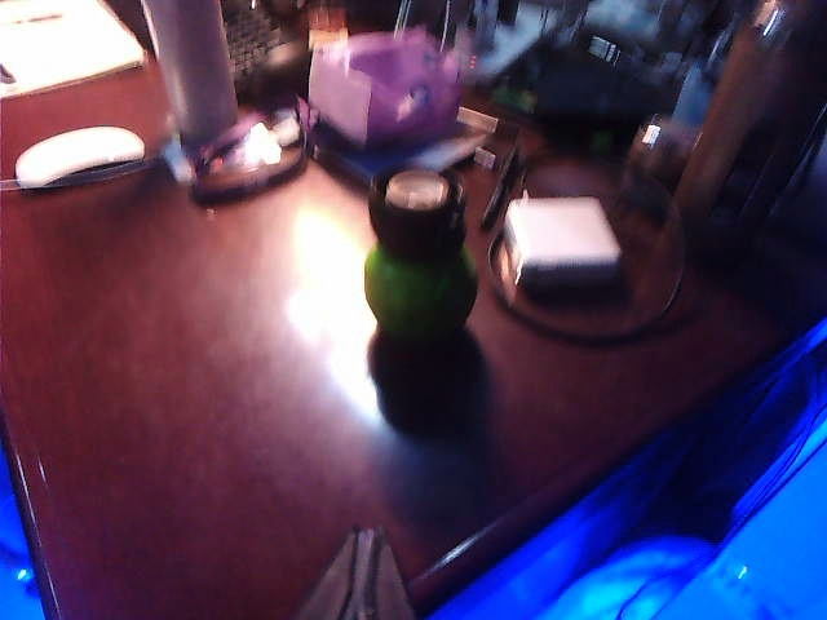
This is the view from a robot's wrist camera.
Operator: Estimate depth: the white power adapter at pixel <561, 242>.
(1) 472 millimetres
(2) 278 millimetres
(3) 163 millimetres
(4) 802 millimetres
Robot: 1
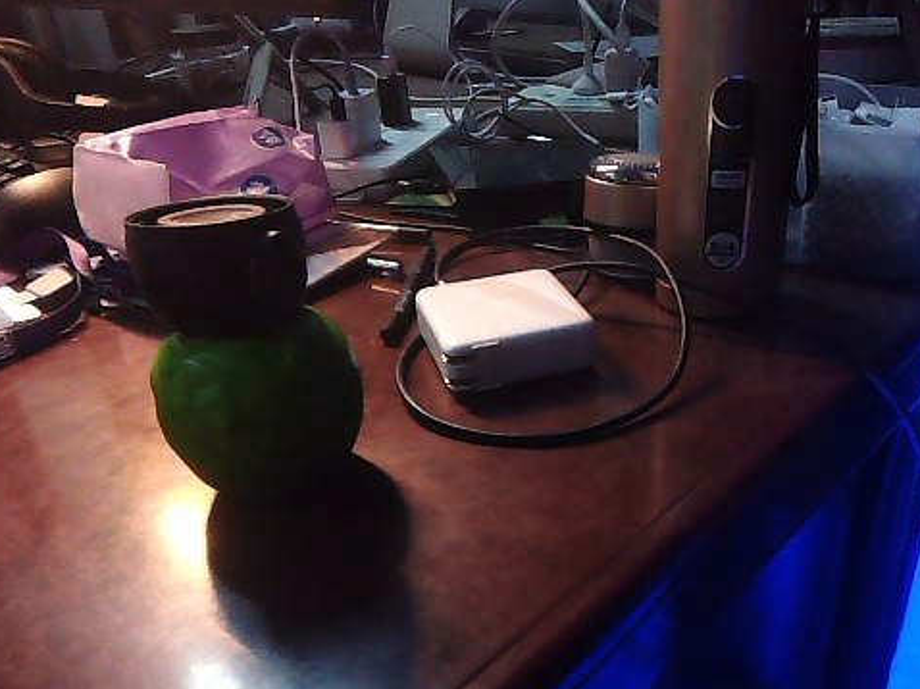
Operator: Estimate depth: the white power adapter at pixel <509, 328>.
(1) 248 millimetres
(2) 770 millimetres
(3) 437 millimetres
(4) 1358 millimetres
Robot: 3
